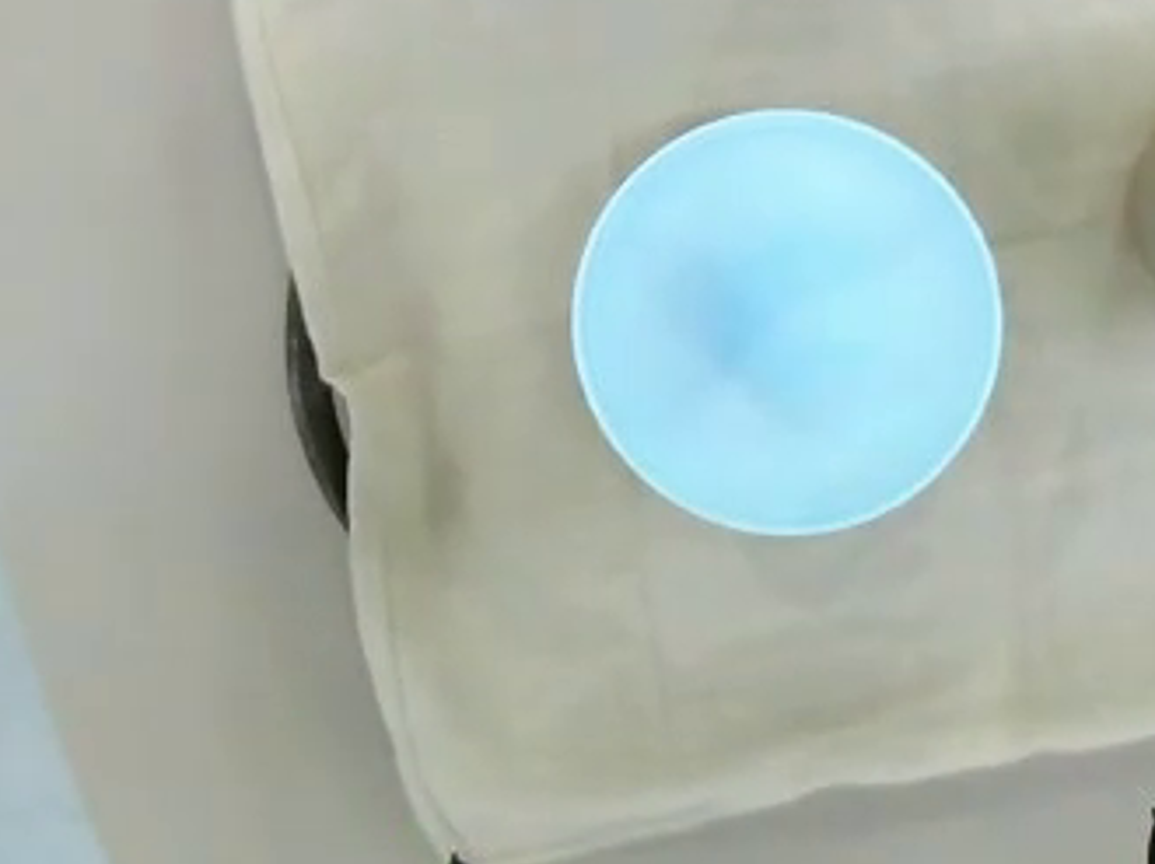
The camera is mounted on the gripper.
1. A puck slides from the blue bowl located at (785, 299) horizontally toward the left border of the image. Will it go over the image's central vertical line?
yes
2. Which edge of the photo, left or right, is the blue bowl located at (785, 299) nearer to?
right
